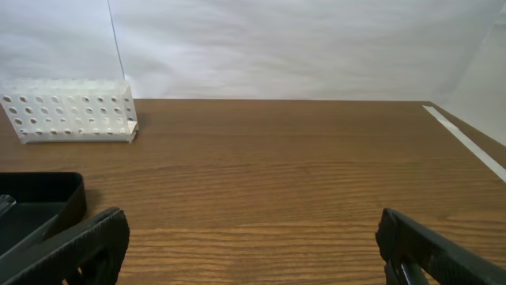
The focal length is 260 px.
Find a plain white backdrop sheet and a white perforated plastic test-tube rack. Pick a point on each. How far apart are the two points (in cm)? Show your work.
Plain white backdrop sheet: pixel (356, 50), depth: about 60.1 cm
White perforated plastic test-tube rack: pixel (60, 110), depth: about 40.9 cm
Difference across the image: about 57.3 cm
Depth difference = 60.1 - 40.9 = 19.2 cm
Distance = sqrt(difference across the image^2 + depth difference^2) = sqrt(57.3^2 + 19.2^2) = 60.4 cm
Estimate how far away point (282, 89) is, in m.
0.636
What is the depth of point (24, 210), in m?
0.305
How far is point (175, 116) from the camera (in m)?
0.539
